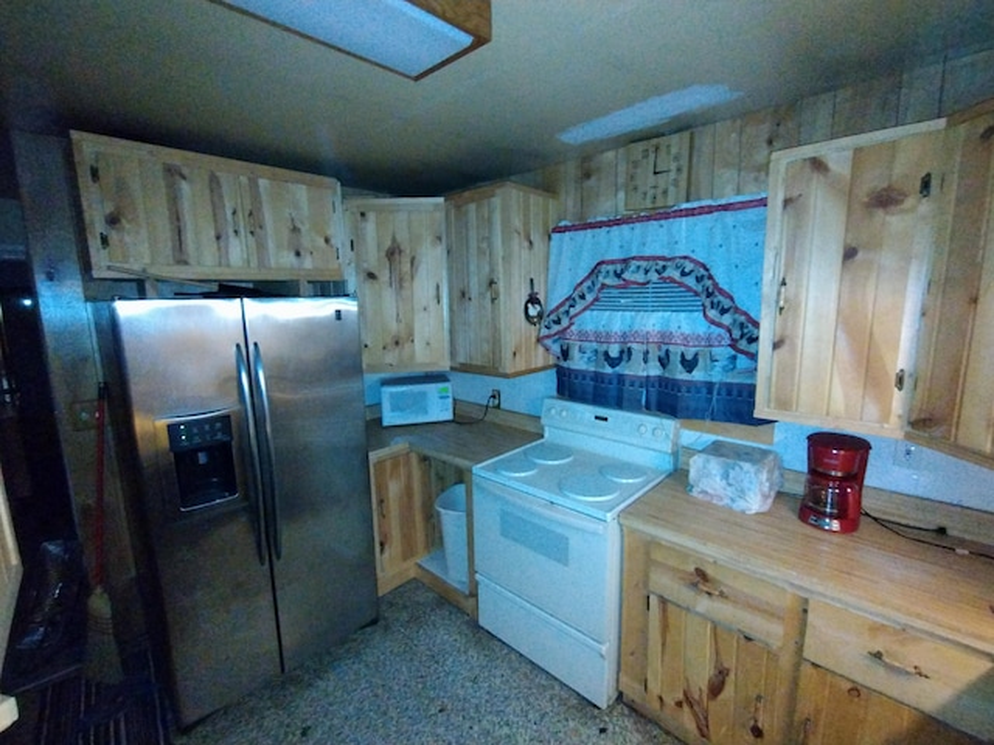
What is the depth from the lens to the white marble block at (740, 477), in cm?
164.6
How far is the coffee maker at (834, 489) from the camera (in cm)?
144.0
